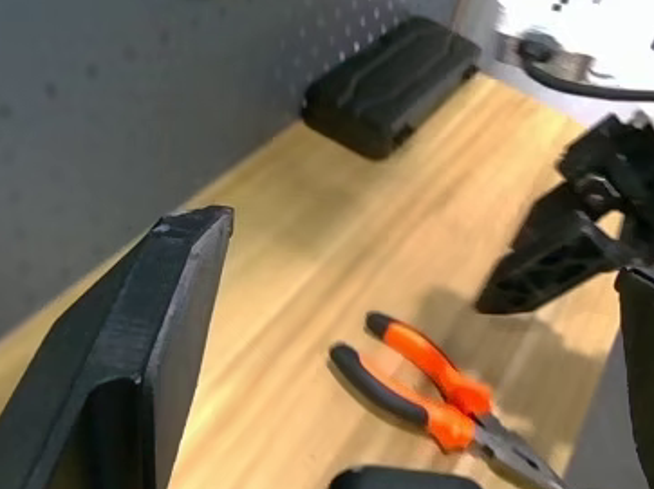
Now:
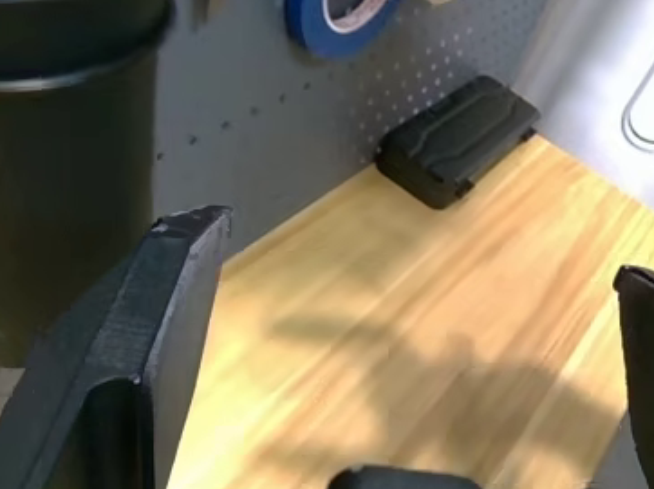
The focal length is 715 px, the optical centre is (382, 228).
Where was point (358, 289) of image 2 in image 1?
[293, 255]
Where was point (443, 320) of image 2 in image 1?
[393, 279]
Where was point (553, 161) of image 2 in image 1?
[502, 99]
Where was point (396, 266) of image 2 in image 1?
[335, 226]
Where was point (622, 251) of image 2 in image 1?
hidden
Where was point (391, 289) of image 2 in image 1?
[331, 252]
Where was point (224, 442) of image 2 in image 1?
hidden
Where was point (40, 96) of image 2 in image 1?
out of view
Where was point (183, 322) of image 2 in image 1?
on the gripper
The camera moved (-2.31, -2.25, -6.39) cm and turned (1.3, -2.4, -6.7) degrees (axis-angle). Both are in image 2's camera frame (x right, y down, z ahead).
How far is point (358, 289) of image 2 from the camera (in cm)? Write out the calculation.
In image 1: (293, 255)
Lens distortion: small
Corrected for the turn = (293, 255) rotated by (-1.3, 2.4, 6.7) degrees = (320, 262)
Disparity in x = 320 - 358 = -38 px
Pixels from centre = 320 - 382 = -62 px
Depth = (focal length · move right - pixels from centre · move ahead) / disparity = (715 · (-2.31) - (-62) · (-6.39)) / (-38) = (-1651.65 - 396.18) / (-38) = -2047.83 / (-38) = 53.9 cm
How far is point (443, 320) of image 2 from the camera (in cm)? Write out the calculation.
In image 1: (393, 279)
Lens distortion: small
Corrected for the turn = (393, 279) rotated by (-1.3, 2.4, 6.7) degrees = (416, 298)
Disparity in x = 416 - 443 = -27 px
Pixels from centre = 416 - 382 = 34 px
Depth = (focal length · move right - pixels from centre · move ahead) / disparity = (715 · (-2.31) - 34 · (-6.39)) / (-27) = (-1651.65 - (-217.26)) / (-27) = -1434.39 / (-27) = 53.1 cm
